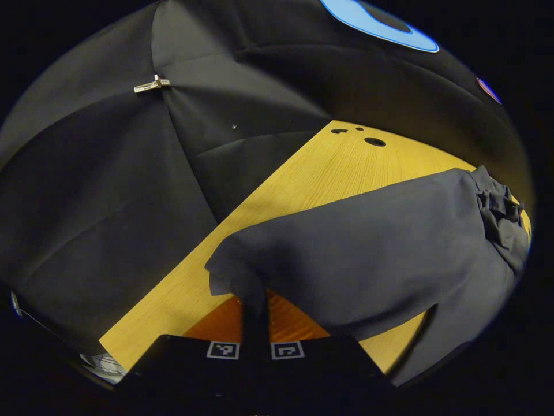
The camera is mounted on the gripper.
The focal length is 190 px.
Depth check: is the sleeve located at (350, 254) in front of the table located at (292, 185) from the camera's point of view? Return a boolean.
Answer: True
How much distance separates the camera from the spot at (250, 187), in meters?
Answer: 0.607 m
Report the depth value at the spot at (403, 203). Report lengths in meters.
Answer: 0.201 m
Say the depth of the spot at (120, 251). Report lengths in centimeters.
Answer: 37.3 cm
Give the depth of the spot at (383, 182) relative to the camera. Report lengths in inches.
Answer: 10.0 in
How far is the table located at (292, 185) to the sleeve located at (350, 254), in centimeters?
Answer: 14.4 cm
